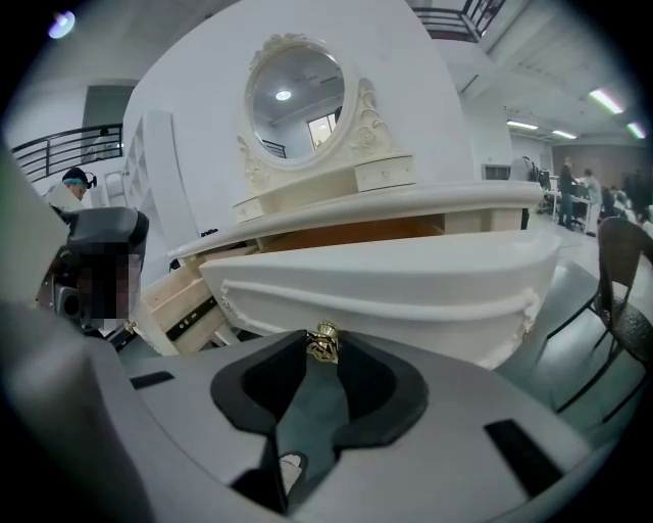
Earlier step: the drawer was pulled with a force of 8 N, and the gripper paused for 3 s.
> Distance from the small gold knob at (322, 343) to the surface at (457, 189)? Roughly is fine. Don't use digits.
twenty centimetres
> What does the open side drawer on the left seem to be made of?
Light-coloured wood
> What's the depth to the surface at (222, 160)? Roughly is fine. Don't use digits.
sixty-eight centimetres
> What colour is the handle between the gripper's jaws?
Gold
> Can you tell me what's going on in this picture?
A gripper is at the ornate handle of a partly open drawer on a white dressing table with an oval mirror, in a large room with people in the background.
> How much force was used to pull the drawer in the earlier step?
The drawer was pulled with a force of 8 N.
